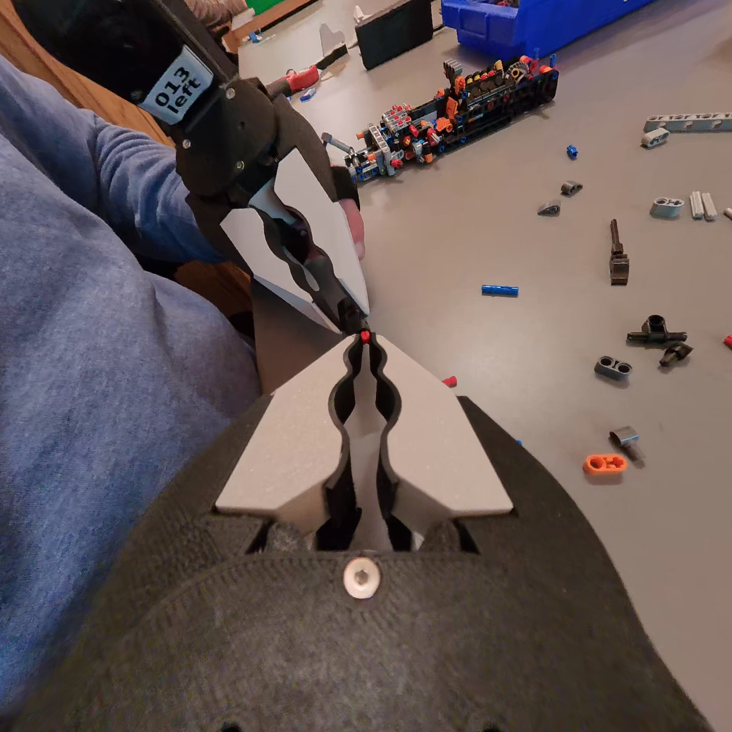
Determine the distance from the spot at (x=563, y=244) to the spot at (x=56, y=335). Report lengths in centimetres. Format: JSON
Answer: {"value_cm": 31.5}
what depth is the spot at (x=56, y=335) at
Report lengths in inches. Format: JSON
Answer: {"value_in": 6.1}
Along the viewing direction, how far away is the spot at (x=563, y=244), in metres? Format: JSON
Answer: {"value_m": 0.222}
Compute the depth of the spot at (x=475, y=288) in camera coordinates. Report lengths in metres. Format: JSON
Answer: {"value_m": 0.226}
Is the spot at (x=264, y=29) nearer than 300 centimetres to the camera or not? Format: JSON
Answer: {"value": true}
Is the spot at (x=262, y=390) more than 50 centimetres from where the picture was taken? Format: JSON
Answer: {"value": false}
